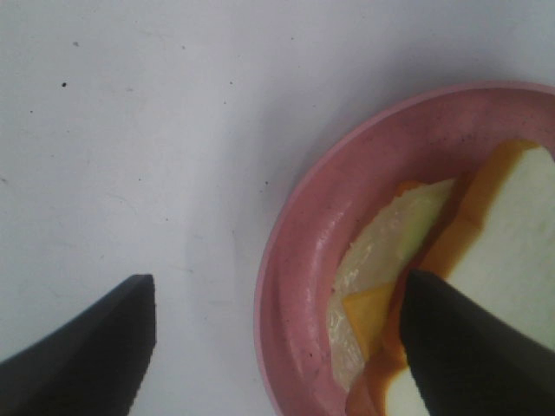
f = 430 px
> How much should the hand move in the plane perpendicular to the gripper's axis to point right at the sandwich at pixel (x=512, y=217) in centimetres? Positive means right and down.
(+9.0, -0.4)
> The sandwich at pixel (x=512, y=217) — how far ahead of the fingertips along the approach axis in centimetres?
4.9
